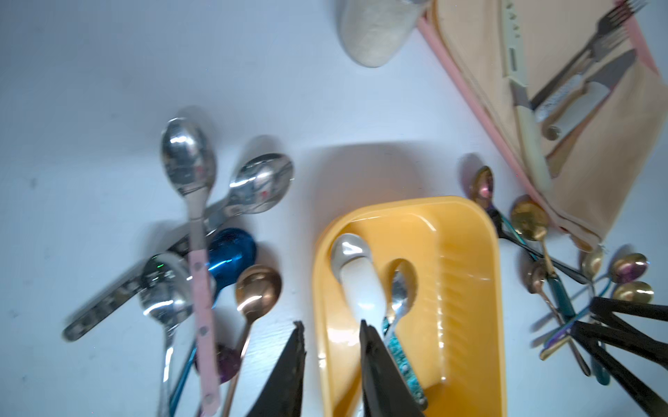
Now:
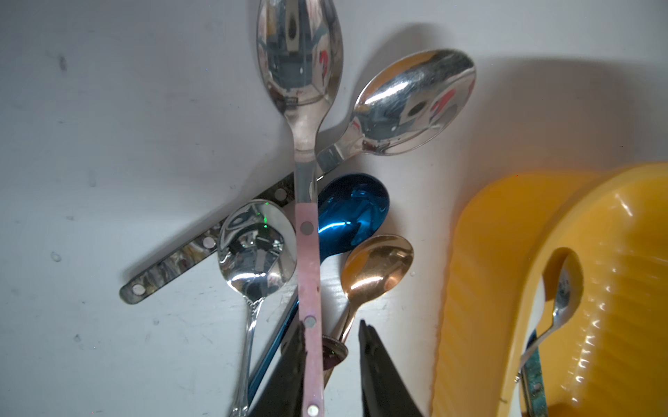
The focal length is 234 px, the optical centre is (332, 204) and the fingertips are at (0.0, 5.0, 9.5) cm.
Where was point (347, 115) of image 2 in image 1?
[228, 192]
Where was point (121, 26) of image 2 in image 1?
[74, 157]
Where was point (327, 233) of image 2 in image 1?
[216, 270]
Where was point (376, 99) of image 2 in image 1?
[240, 183]
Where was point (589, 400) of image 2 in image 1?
[450, 374]
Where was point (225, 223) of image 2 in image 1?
[142, 270]
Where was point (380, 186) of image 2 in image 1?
[249, 234]
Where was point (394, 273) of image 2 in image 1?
[266, 292]
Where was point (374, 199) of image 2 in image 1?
[246, 243]
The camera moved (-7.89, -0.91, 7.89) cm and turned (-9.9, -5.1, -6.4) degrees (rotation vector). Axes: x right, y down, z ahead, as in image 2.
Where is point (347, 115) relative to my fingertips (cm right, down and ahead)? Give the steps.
Same point in image 1: (228, 192)
Lens distortion: small
With the camera's turn undone = (228, 192) rotated by (9.9, 5.1, 6.4) degrees = (254, 141)
Parallax in x = 254 - 347 = -93 px
Pixels from centre = 254 - 332 = -78 px
Depth = (focal length * move right - pixels from centre * move ahead) / parallax = (234 * (-7.89) - (-78) * 7.89) / (-93) = (-1846.26 - (-615.42)) / (-93) = -1230.84 / (-93) = 13.2 cm
Right of the camera: about 0.8 cm
Down from the camera: about -4.7 cm
From the fingertips = (right, down, depth) - fingertips = (0.8, -4.7, 13.2) - (0.0, 5.0, 9.5) = (0.8, -9.7, 3.7) cm
If I closed now, would that point be between the fingertips? no
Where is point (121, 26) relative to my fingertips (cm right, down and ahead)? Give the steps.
Same point in image 1: (74, 157)
Lens distortion: small, but non-square pixels can throw off triangulation
Estimated depth: about 10.8 cm
Right of the camera: about -9.8 cm
Down from the camera: about -7.7 cm
From the fingertips = (right, down, depth) - fingertips = (-9.8, -7.7, 10.8) - (0.0, 5.0, 9.5) = (-9.8, -12.7, 1.3) cm
If I closed now, would that point be between the fingertips? no
